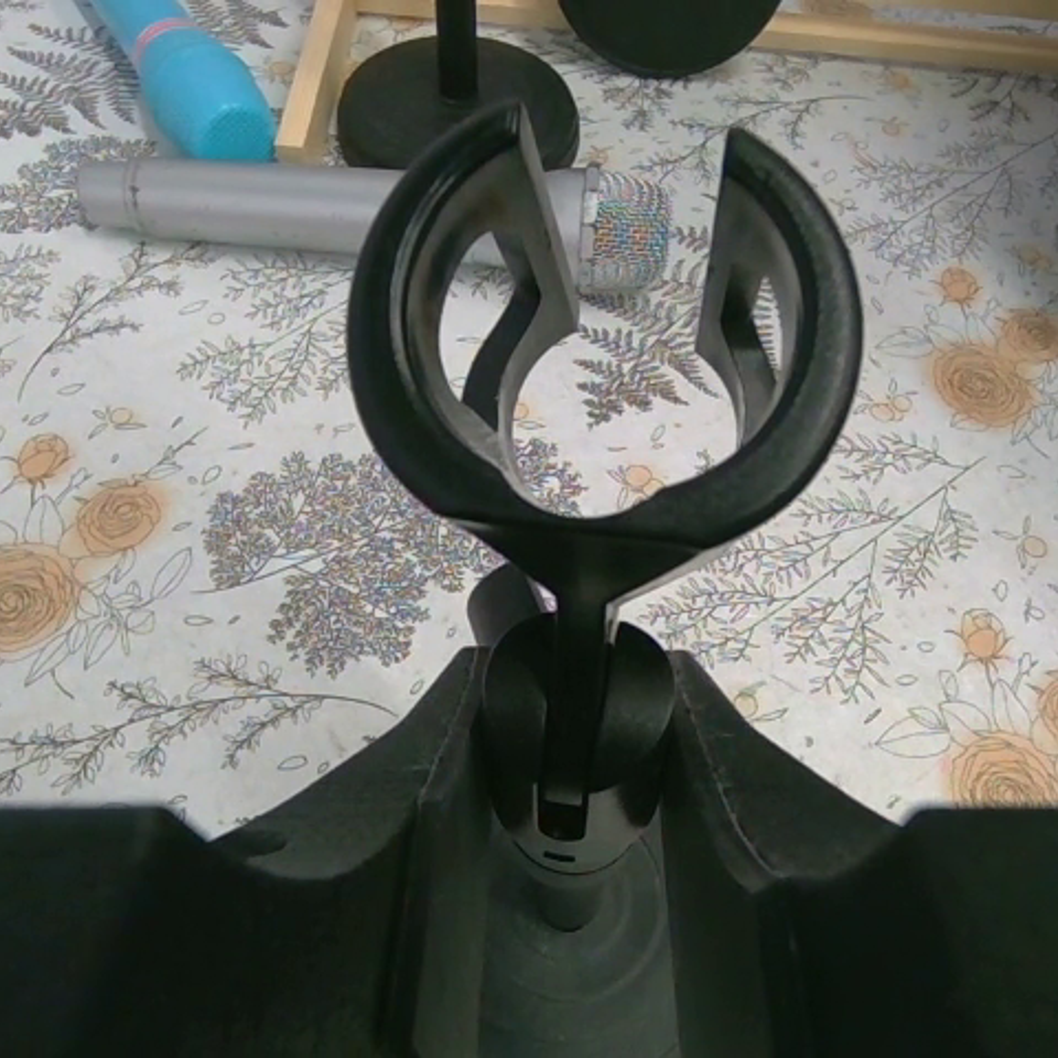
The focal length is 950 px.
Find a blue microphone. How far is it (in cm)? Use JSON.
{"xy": [208, 109], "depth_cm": 37.4}
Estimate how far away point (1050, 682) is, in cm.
32.3
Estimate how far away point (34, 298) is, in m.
0.37
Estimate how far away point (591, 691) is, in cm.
11.2
